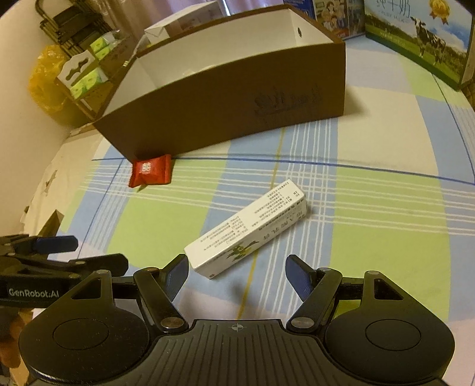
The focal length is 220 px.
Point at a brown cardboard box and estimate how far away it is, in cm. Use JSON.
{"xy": [226, 107], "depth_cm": 25.8}
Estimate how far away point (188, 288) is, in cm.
23.0
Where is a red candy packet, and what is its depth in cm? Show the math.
Pixel: (151, 174)
Opposite edges: (149, 159), (151, 185)
Apparent size = √((151 - 149)² + (185 - 159)²) = 26 px
True size ≈ 3.9 cm
Distance from the camera = focal length · true size / apparent size = 220 · 3.9 / 26 = 33.0 cm
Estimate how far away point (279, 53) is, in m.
0.19
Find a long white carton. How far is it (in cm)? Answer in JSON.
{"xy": [248, 230], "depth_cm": 20.0}
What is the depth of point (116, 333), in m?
0.05
